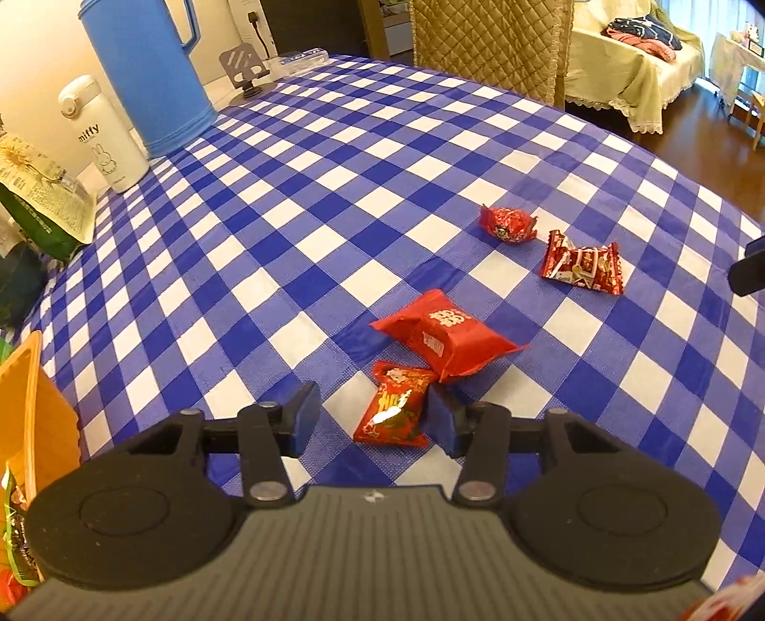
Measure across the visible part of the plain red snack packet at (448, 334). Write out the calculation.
Physical size: about 3.1 cm
Endpoints: (429, 365), (464, 311)
Apparent size = sqrt((464 - 429)^2 + (365 - 311)^2) = 64 px
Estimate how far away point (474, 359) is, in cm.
15.0
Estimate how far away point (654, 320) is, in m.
0.164
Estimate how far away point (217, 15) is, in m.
0.803
